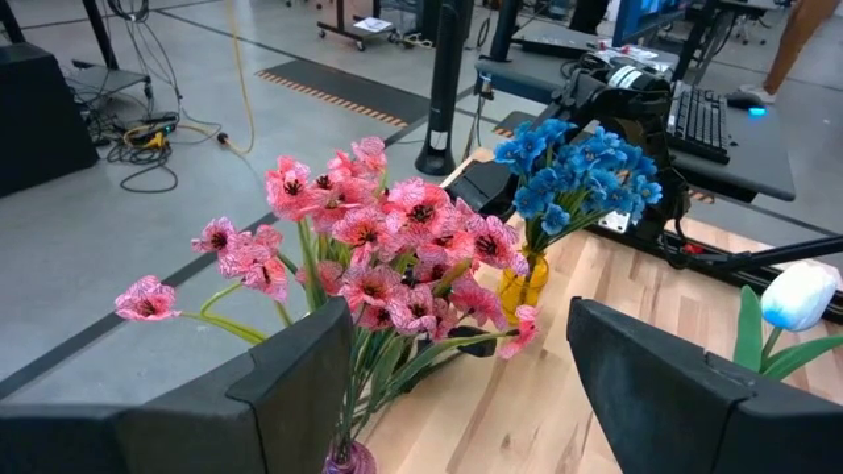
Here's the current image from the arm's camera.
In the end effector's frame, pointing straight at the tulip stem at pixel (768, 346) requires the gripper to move down.
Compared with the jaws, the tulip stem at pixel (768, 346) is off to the right.
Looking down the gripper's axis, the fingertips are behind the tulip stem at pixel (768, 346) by 6.3 inches.
